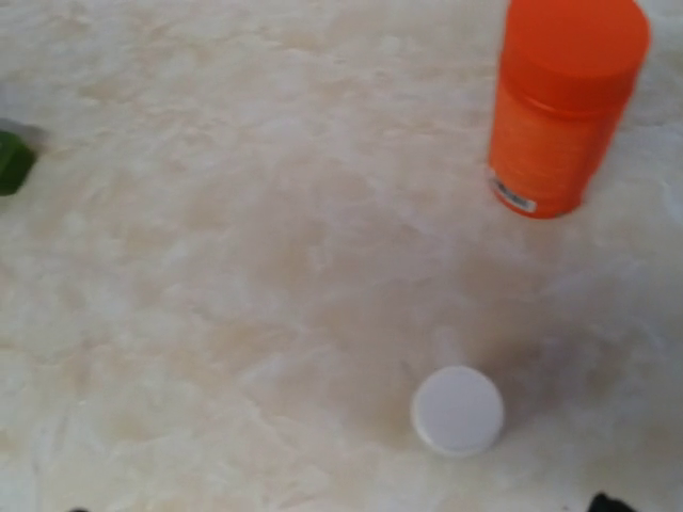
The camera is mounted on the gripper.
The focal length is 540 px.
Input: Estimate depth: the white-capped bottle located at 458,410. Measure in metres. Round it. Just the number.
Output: 0.18
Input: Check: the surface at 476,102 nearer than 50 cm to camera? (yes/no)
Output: Yes.
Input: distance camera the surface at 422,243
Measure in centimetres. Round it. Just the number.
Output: 26
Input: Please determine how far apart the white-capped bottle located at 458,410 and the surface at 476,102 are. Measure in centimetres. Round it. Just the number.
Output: 18
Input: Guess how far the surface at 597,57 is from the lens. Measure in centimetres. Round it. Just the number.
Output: 16
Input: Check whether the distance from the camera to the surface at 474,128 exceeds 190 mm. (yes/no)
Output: Yes.
